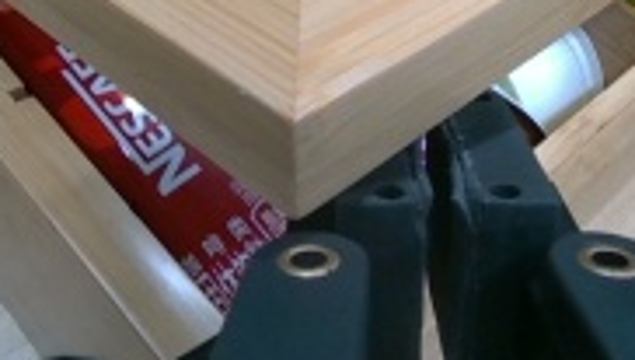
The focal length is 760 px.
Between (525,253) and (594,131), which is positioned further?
(594,131)

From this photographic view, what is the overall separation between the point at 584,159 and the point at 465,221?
3.60 inches

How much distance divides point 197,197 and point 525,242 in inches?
2.95

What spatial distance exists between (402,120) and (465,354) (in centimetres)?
2.6

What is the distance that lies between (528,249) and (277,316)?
28mm

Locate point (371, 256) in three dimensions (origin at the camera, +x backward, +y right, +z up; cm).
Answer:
(-8.0, 0.6, -0.8)

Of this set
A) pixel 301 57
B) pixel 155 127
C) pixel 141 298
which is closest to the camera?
pixel 301 57

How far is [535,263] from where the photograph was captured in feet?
0.25

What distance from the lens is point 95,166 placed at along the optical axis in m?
0.14

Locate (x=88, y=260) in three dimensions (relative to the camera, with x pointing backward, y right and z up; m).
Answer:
(-0.124, -0.036, -0.013)

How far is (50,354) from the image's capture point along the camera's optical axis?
17.7 centimetres

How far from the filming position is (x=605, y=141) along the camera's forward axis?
0.17 m

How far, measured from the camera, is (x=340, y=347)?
6.1 centimetres

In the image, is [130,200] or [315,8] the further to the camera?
[130,200]

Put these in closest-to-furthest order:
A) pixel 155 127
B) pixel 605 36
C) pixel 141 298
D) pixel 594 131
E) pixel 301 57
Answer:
1. pixel 301 57
2. pixel 141 298
3. pixel 155 127
4. pixel 594 131
5. pixel 605 36

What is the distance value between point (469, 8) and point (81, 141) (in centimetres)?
8.7

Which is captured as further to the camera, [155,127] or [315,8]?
[155,127]

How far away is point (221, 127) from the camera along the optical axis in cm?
7.3

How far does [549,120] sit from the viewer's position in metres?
0.20

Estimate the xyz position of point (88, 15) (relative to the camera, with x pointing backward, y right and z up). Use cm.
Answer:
(-7.9, -2.4, 1.7)

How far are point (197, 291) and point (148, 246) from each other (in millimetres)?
12

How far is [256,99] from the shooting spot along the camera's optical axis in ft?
0.22

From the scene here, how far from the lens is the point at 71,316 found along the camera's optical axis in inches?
5.77
